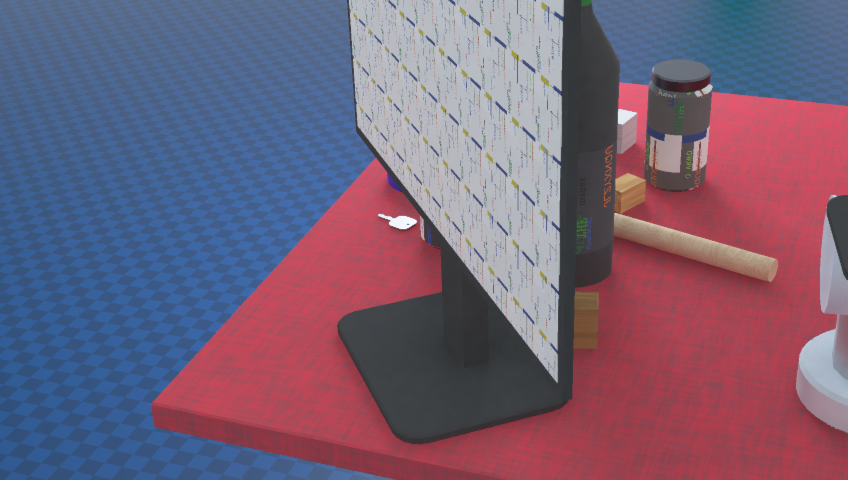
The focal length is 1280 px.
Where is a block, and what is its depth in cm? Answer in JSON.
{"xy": [629, 192], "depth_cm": 147.3}
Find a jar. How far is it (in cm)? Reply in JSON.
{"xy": [678, 125], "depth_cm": 146.9}
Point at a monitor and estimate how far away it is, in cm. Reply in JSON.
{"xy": [487, 200], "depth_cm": 101.6}
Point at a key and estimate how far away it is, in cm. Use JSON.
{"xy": [399, 222], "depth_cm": 147.1}
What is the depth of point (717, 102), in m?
1.740
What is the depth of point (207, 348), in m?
1.267
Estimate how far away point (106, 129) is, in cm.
323.1
